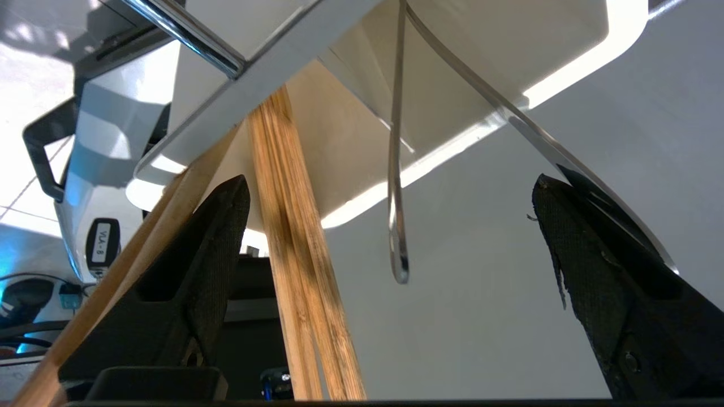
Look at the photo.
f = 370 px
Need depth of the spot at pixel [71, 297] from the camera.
1068mm.
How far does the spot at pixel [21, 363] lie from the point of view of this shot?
288mm.
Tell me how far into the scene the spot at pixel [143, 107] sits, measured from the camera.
457mm.
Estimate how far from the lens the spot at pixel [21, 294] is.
1005mm.
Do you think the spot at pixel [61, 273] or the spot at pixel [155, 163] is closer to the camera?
The spot at pixel [155, 163].
